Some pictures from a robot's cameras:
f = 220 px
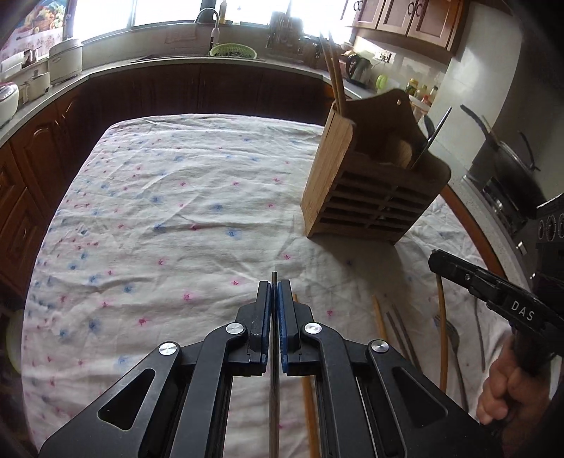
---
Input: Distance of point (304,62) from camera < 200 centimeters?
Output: yes
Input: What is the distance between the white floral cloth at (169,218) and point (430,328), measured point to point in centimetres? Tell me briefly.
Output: 34.0 centimeters or so.
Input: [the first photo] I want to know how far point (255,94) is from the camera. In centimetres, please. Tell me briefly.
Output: It's 108.9 centimeters away.
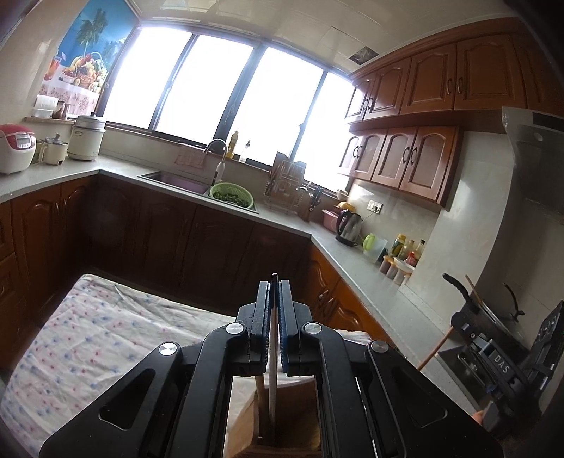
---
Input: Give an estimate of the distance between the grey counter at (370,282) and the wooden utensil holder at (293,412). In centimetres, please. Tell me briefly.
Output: Just about 82.1 centimeters.
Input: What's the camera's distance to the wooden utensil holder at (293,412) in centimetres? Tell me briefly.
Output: It's roughly 18.2 centimeters from the lens.
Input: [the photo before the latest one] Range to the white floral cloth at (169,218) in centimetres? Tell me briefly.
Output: Roughly 22.2 centimeters.
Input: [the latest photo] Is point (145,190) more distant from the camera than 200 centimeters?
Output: no
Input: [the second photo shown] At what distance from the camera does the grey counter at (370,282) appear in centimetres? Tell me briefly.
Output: 88.7 centimeters.
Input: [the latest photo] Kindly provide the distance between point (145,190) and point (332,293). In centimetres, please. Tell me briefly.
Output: Roughly 114.9 centimeters.
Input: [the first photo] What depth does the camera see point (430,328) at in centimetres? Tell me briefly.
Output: Estimated at 19.7 centimeters.
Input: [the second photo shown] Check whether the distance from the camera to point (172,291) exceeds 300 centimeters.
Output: no
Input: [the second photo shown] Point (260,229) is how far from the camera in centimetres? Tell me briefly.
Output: Depth: 127.8 centimeters.
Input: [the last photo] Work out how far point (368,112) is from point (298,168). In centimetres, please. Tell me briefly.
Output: Around 71.3 centimeters, point to point.
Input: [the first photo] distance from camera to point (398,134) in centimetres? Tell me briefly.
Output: Somewhere near 20.5 centimeters.
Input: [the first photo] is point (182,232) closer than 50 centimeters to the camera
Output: yes
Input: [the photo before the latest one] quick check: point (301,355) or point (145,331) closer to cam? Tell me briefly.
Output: Point (301,355).
